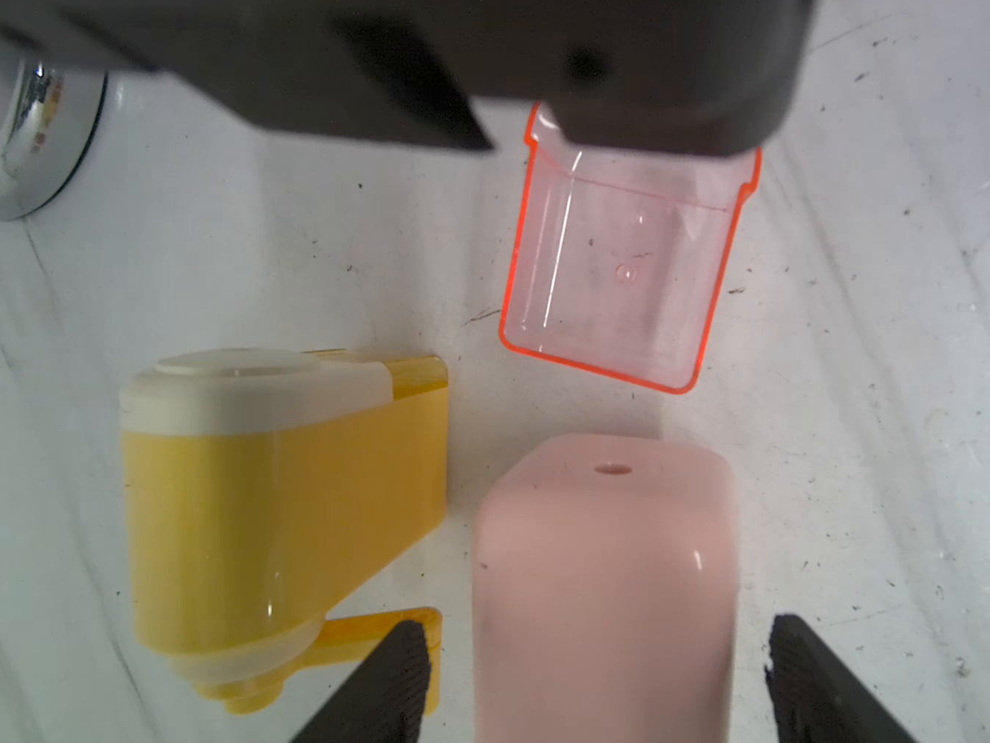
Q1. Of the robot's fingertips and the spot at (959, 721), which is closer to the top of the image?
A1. the robot's fingertips

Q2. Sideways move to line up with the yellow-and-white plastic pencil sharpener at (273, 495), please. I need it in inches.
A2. left 2.7

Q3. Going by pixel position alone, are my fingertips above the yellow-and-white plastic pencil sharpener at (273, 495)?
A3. no

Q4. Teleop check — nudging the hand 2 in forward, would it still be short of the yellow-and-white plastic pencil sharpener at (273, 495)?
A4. no

